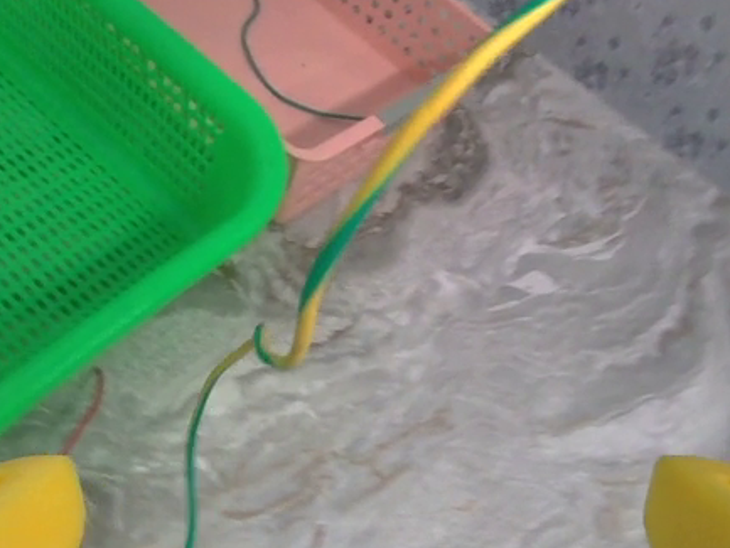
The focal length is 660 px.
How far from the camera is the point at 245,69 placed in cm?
50.3

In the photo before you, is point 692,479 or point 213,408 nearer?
point 692,479

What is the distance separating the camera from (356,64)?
0.541 metres

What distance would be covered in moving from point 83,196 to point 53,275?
59 millimetres

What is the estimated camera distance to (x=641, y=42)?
0.626 meters

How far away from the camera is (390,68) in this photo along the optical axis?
549 millimetres

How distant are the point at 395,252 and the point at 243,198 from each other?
14.4 centimetres

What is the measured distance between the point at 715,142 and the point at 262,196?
503 mm

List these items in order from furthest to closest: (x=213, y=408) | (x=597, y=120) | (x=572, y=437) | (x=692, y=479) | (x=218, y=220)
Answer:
(x=597, y=120) → (x=572, y=437) → (x=218, y=220) → (x=213, y=408) → (x=692, y=479)

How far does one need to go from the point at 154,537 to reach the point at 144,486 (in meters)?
0.025

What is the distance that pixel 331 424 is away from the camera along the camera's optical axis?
0.380 meters

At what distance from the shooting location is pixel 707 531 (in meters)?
0.081

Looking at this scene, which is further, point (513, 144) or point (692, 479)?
point (513, 144)

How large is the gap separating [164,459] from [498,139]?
35.7 centimetres

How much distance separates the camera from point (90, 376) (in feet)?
1.173

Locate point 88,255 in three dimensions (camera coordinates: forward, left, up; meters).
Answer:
(0.386, 0.163, 0.011)

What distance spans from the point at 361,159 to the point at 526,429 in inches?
8.02

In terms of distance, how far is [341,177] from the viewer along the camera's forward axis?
0.447 m

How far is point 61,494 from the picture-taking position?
0.090m

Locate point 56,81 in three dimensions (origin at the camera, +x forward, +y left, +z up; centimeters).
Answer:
(43.3, 20.7, 12.9)

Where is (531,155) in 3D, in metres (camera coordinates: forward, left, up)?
(0.544, -0.138, 0.098)

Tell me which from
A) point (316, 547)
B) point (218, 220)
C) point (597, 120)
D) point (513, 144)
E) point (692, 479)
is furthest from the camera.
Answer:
point (597, 120)

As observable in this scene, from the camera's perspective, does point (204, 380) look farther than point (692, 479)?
Yes
